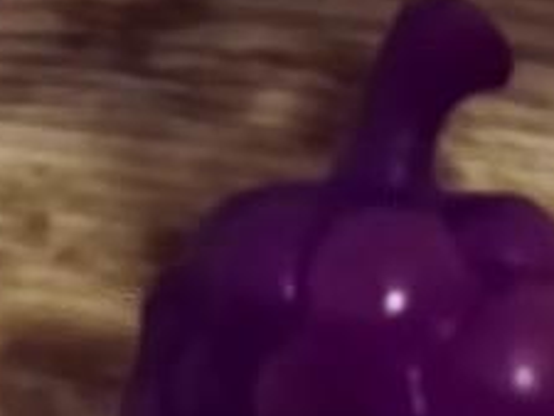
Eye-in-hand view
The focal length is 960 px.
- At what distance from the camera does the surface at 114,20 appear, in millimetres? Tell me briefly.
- The estimated depth of the surface at 114,20 from the camera is 171 millimetres.
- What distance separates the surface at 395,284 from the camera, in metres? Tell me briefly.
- From the lens, the surface at 395,284 is about 0.102 metres away.
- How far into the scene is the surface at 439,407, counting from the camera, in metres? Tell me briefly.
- In this image, the depth of the surface at 439,407 is roughly 0.100 metres.
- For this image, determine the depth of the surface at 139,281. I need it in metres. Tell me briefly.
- The z-distance from the camera to the surface at 139,281 is 0.173 metres.
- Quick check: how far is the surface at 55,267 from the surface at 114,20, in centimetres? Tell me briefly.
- A string stretched from the surface at 55,267 to the surface at 114,20 would measure 4.6 centimetres.
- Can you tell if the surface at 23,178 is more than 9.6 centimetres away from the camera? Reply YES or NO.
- YES
